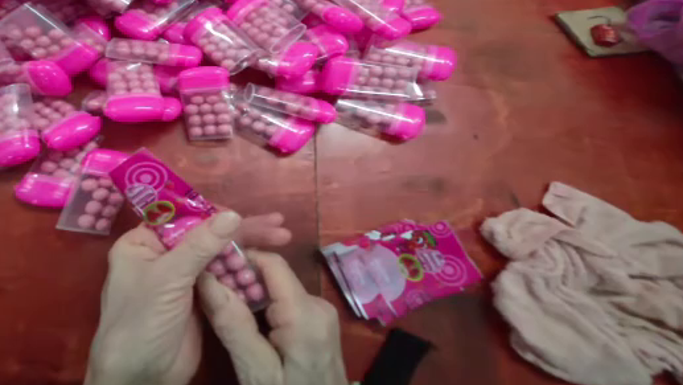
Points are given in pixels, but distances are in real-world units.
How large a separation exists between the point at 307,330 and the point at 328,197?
126 mm

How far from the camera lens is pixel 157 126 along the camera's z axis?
0.971 ft

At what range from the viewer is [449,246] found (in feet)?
1.107

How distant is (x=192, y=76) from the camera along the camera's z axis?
0.898 feet

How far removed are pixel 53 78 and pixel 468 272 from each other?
12.98 inches

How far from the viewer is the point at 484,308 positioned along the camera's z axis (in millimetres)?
360

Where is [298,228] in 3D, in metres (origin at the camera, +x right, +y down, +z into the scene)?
(-0.032, 0.032, 0.320)

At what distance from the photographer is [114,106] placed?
23.8 centimetres

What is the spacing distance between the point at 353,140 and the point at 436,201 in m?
0.082

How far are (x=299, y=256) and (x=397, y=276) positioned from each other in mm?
63

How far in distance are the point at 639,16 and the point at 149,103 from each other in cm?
44.9

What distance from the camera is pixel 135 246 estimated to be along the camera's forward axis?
0.752 ft

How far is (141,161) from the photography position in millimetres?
217

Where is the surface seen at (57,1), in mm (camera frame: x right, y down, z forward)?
(-217, -188, 246)

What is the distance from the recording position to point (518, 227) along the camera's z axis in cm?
35.4

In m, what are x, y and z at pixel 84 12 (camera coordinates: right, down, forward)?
(-0.200, -0.182, 0.261)

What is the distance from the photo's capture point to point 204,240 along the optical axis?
0.726ft
